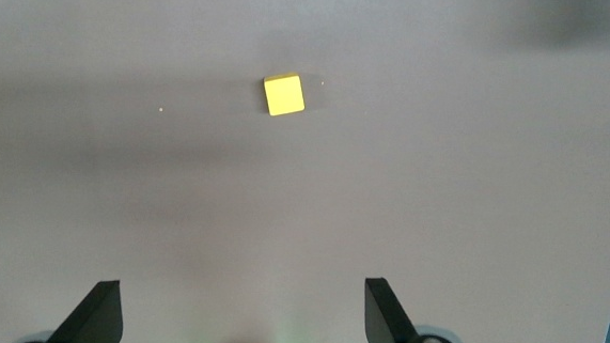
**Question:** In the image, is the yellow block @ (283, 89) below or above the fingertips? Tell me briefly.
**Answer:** In the image, the yellow block @ (283, 89) is above the fingertips.

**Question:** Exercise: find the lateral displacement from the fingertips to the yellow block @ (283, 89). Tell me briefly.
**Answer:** From here, 3.3 cm right.

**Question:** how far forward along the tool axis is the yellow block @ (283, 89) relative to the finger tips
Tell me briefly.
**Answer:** Approximately 42.9 cm.

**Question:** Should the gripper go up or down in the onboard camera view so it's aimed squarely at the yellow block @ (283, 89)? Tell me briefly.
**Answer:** Up, as the camera sees it.

